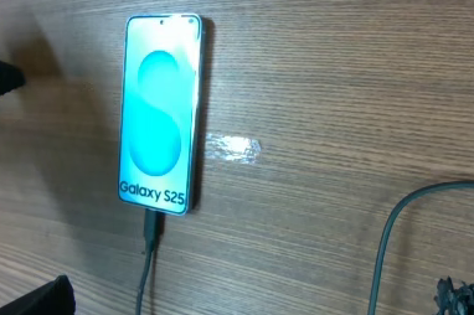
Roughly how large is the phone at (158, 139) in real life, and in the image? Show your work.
Real size ≈ 14.4 cm
Edges: (154, 209), (166, 15)
Size in pixels = √((166 − 154)² + (209 − 15)²) = 194 px
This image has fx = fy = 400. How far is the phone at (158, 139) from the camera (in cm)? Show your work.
Depth = focal length × real size ÷ size in pixels = 400 × 14.4 ÷ 194 = 29.7 cm
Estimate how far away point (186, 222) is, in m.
0.307
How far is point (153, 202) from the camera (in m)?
0.308
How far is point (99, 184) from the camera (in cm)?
34.0
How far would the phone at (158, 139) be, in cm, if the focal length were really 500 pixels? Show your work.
Depth = focal length × real size ÷ size in pixels = 500 × 14.4 ÷ 194 = 37.1 cm
